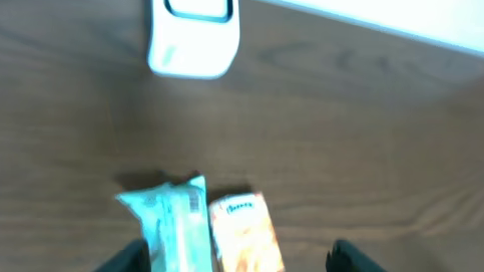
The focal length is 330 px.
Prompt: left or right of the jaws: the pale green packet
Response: Left

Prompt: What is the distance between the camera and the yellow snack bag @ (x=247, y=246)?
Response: 11.4 in

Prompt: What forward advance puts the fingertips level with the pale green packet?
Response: 6.2 in

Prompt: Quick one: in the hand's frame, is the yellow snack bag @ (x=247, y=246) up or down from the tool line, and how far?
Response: Down by 5.4 in

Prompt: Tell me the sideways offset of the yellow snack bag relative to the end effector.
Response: Right by 0.4 in

